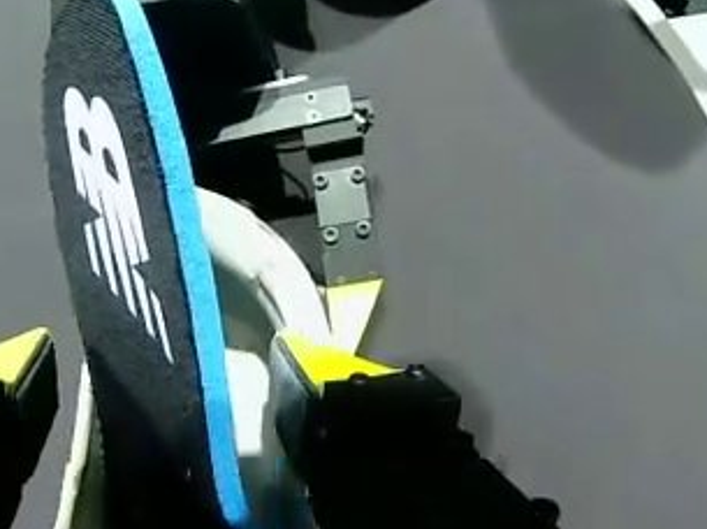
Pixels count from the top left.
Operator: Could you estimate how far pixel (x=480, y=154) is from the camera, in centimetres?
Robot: ~26 cm.
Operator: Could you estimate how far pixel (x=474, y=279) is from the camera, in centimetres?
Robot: ~24 cm.
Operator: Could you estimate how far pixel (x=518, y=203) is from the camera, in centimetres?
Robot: ~25 cm.
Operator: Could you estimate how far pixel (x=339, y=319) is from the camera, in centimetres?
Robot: ~17 cm.
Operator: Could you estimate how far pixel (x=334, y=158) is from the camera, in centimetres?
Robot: ~18 cm.
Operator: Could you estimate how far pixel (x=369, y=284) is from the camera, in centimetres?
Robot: ~18 cm.
